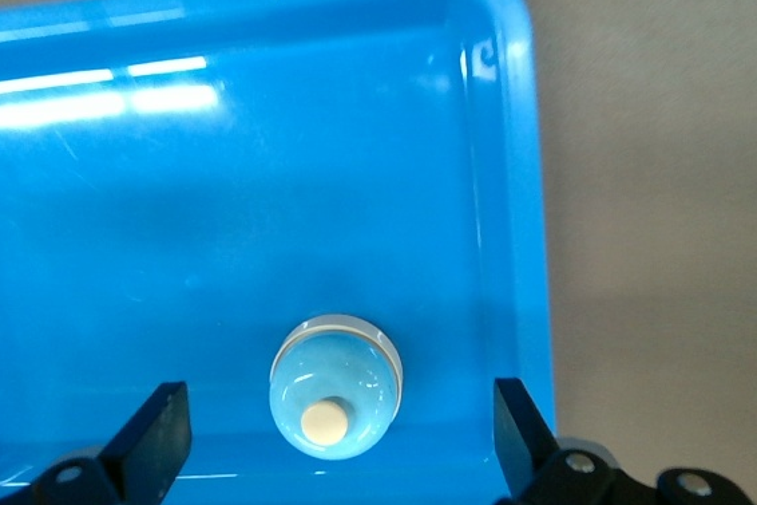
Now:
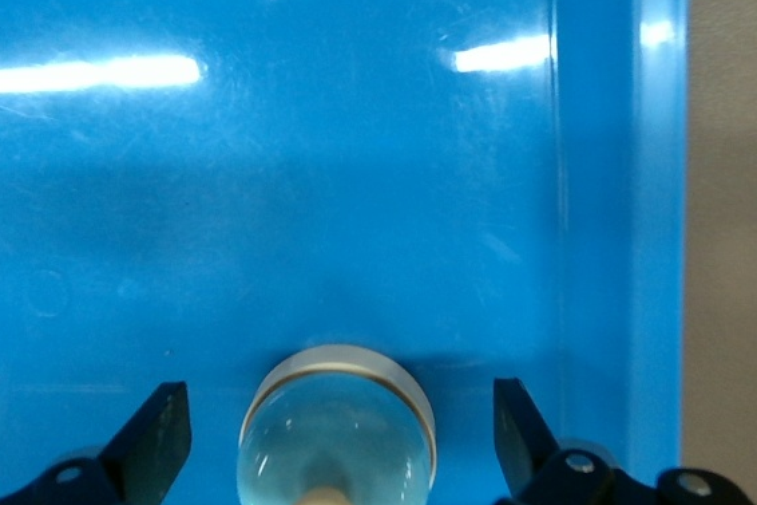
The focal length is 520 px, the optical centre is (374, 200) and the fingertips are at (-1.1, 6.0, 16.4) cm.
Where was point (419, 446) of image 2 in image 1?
[388, 380]
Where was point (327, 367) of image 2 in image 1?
[325, 328]
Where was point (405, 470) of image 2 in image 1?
[379, 396]
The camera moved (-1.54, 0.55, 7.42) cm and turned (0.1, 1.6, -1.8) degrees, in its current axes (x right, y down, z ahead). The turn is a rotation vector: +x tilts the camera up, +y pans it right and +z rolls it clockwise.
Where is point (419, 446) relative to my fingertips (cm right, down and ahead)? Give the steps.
Match in image 1: (388, 380)
Lens distortion: small
With the camera's turn undone = (388, 380) rotated by (-0.1, -1.6, 1.8) degrees = (368, 381)
Disparity in y = 381 − 446 = -65 px
Pixels from centre = 381 − 200 = 181 px
Depth = (focal length × move down − pixels from centre × move ahead) / disparity = (520 × 0.55 − 181 × 7.42) / (-65) = (286 − 1343.02) / (-65) = -1057.02 / (-65) = 16.3 cm
Right of the camera = (x − centre x) × depth / focal length = (419 − 374) × 16.3 / 520 = 1.4 cm
Down from the camera = (y − centre y) × depth / focal length = (446 − 200) × 16.3 / 520 = 7.7 cm
Offset = (right, down, depth) − fingertips = (1.4, 7.7, 16.3) − (-1.1, 6.0, 16.4) = (2.5, 1.7, -0.1) cm
If I closed now, would that point be between the fingertips? maybe
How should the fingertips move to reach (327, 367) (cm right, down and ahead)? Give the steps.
Match in image 1: (325, 328)
Lens distortion: small
With the camera's turn undone = (325, 328) rotated by (-0.1, -1.6, 1.8) degrees = (306, 328)
Disparity in y = 328 − 367 = -39 px
Pixels from centre = 328 − 200 = 128 px
Depth = (focal length × move down − pixels from centre × move ahead) / disparity = (520 × 0.55 − 128 × 7.42) / (-39) = (286 − 949.76) / (-39) = -663.76 / (-39) = 17.0 cm
Right of the camera = (x − centre x) × depth / focal length = (327 − 374) × 17.0 / 520 = -1.5 cm
Down from the camera = (y − centre y) × depth / focal length = (367 − 200) × 17.0 / 520 = 5.5 cm
Offset = (right, down, depth) − fingertips = (-1.5, 5.5, 17.0) − (-1.1, 6.0, 16.4) = (-0.4, -0.5, 0.6) cm
If I closed now, would that point be between the fingertips? maybe
